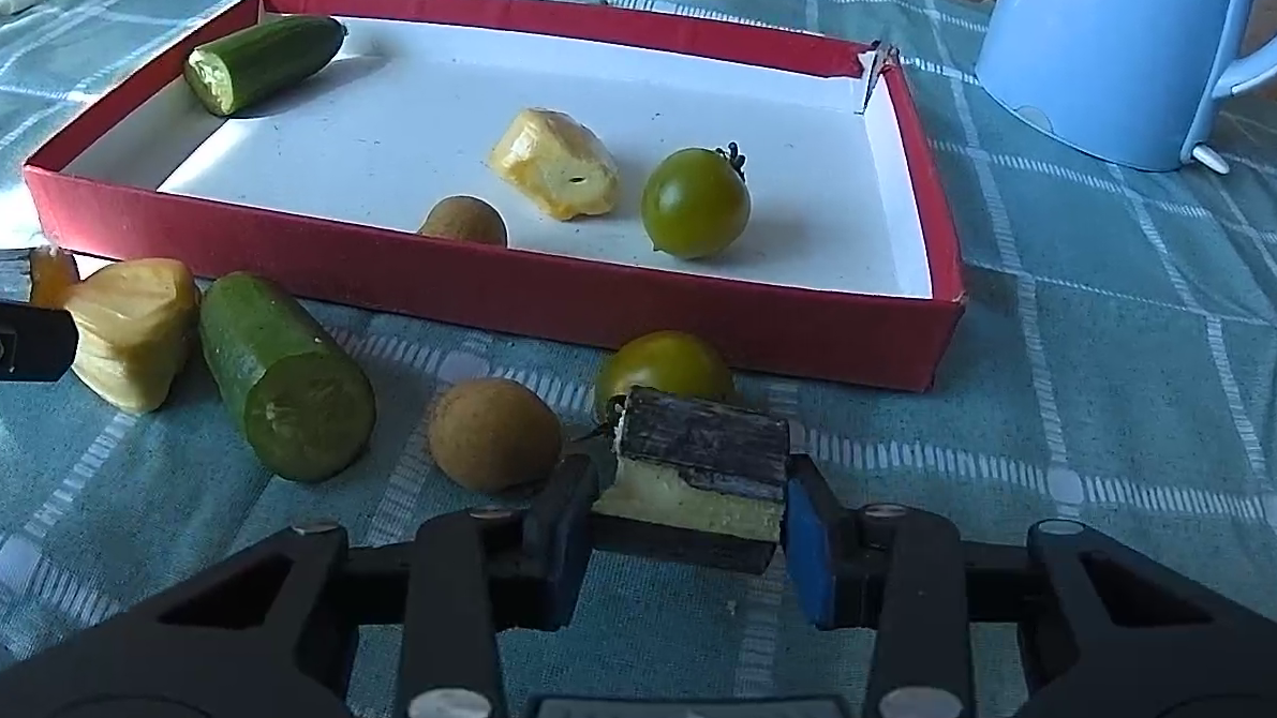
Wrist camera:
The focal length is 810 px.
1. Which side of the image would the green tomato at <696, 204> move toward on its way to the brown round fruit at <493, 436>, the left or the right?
left
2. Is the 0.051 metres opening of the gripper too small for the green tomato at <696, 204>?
nope
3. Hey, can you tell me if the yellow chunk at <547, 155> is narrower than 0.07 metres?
yep
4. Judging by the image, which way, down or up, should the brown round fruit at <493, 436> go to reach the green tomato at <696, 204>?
up
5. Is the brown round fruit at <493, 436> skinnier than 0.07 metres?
yep
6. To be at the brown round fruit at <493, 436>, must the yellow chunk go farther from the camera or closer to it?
closer
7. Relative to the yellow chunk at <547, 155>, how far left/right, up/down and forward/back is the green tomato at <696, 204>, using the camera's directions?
right 0.050 metres, then down 0.018 metres, then back 0.012 metres
